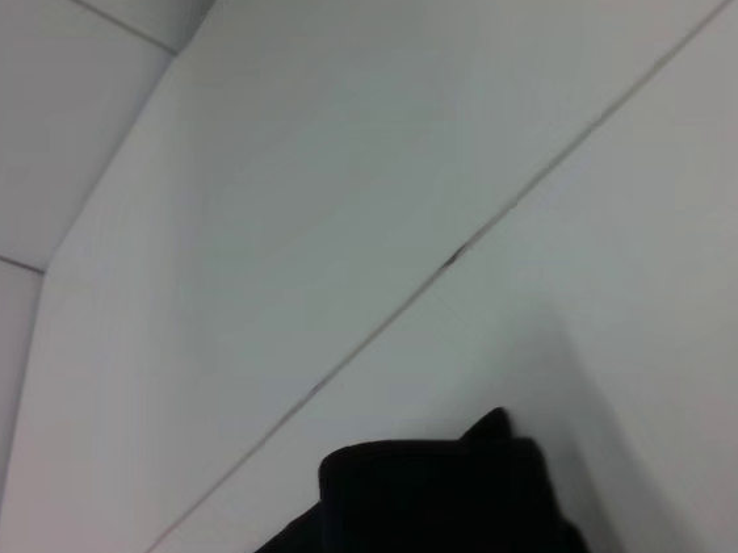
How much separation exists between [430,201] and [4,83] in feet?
2.320

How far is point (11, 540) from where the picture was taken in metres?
0.819

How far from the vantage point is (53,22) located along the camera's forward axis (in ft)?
2.855

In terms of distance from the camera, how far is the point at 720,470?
229mm

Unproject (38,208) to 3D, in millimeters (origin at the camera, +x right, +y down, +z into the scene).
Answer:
(-433, -90, 1043)

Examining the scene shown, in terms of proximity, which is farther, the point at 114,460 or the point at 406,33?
the point at 114,460

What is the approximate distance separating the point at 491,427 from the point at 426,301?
0.087 metres

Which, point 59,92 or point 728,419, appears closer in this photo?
point 728,419

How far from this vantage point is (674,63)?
29.5cm

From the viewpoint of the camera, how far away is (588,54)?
336 mm

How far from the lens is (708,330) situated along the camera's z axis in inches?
9.73

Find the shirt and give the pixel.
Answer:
(428, 519)

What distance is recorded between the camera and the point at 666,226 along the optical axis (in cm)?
27.3

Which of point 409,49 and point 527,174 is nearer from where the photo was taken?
point 527,174

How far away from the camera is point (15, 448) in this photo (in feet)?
3.070

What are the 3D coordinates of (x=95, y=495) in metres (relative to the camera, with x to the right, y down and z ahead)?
(-0.225, 0.180, 0.656)

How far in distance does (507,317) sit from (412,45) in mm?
212

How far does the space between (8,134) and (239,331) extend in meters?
0.588
